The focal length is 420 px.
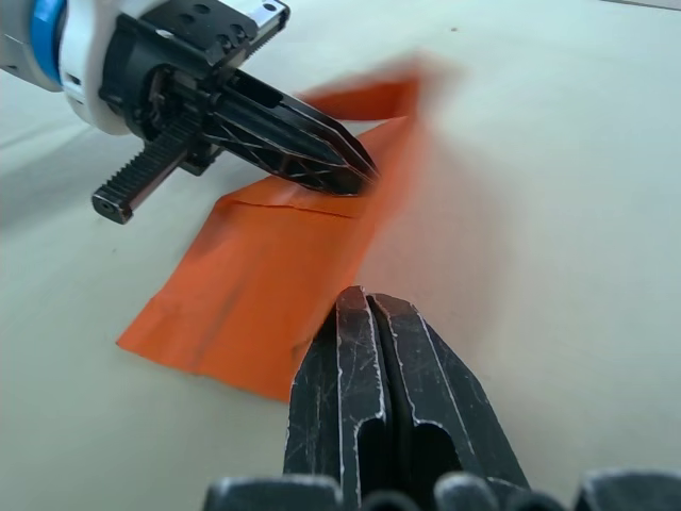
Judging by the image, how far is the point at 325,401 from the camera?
6.1 centimetres

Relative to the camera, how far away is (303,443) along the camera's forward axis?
58 mm

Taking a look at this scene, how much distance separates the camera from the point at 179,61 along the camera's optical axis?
0.136m

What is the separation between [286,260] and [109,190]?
0.214ft

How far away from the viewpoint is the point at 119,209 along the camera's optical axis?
13.4 centimetres

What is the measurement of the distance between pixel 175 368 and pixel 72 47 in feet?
0.362

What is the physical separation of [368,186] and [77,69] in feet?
0.353

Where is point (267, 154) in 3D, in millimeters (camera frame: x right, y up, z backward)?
(-28, 37, -157)

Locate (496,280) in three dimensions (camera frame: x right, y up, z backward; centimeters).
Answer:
(5.4, -1.0, -14.5)

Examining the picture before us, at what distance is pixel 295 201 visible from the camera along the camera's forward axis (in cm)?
17.8

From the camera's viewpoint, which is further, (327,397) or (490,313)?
(490,313)

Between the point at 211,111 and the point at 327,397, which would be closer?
the point at 327,397

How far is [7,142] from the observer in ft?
0.835

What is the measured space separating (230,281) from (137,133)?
0.210ft

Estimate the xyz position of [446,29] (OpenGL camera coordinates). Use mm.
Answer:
(67, 141, -261)

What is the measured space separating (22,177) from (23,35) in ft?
0.394

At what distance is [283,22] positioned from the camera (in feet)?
0.554

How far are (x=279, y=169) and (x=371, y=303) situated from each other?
0.304ft

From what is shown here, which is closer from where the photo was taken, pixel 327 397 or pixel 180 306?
pixel 327 397

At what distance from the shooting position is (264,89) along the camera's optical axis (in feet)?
0.508

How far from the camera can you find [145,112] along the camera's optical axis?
0.146 metres
